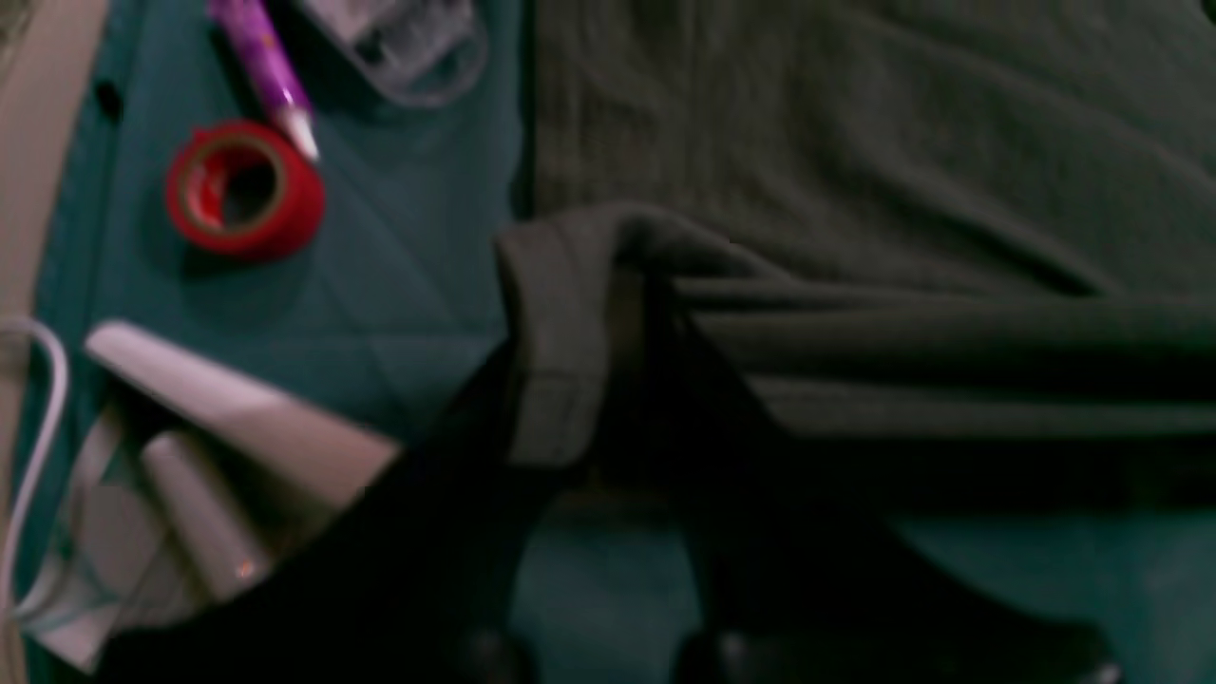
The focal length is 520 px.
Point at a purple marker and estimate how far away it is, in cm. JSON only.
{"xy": [266, 72], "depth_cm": 18.8}
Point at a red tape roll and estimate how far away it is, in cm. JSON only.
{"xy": [243, 189], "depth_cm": 19.4}
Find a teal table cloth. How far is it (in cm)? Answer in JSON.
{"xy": [417, 286], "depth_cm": 18.7}
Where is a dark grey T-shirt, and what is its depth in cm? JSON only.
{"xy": [855, 189], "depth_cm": 18.9}
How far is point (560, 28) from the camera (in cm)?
20.2
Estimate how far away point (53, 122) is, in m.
0.203
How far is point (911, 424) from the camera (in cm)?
15.8
